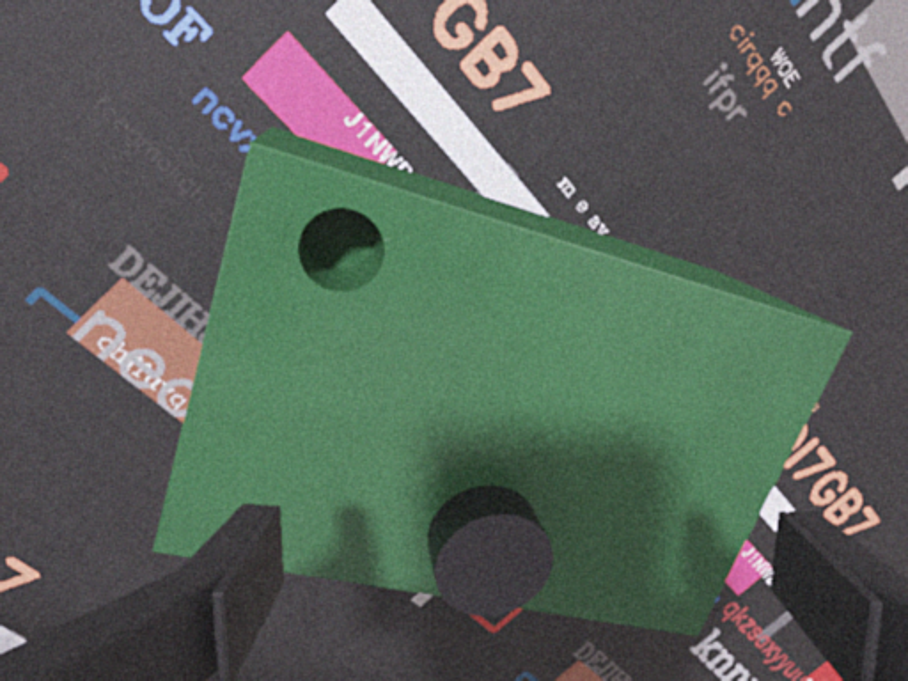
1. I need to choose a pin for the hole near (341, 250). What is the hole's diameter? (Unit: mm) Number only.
20
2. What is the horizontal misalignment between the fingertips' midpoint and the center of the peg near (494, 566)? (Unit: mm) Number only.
43
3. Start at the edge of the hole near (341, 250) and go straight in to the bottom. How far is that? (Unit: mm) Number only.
24
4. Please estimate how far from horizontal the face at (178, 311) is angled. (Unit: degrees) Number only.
0
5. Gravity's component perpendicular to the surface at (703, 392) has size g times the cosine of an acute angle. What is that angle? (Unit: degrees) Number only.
0
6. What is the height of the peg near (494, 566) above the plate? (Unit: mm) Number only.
14
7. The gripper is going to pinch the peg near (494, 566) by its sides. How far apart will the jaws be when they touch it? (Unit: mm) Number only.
32
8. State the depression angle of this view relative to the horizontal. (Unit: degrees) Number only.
68
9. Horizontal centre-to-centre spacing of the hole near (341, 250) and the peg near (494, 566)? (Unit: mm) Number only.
90
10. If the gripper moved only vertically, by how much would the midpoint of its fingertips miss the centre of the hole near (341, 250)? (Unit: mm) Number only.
50
